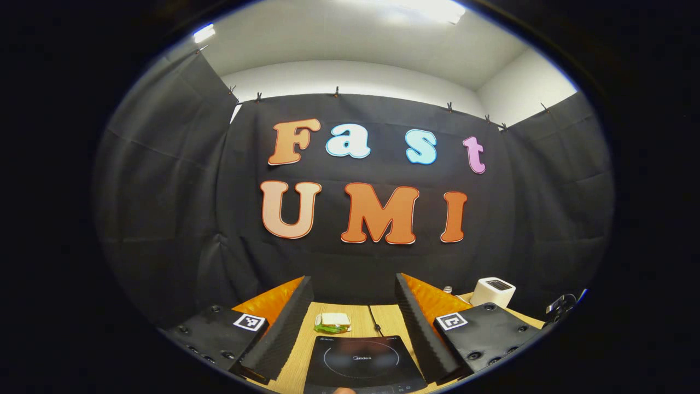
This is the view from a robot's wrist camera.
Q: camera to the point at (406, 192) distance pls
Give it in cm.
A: Depth: 81.3 cm.
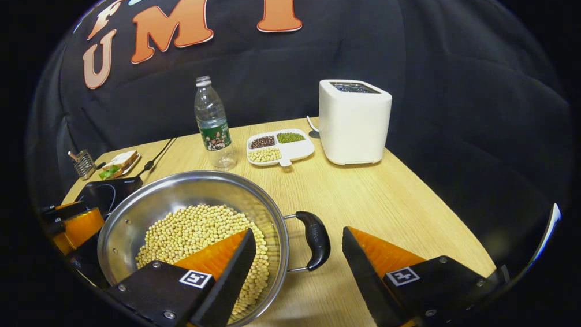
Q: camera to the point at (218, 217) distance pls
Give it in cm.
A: Depth: 24.6 cm.
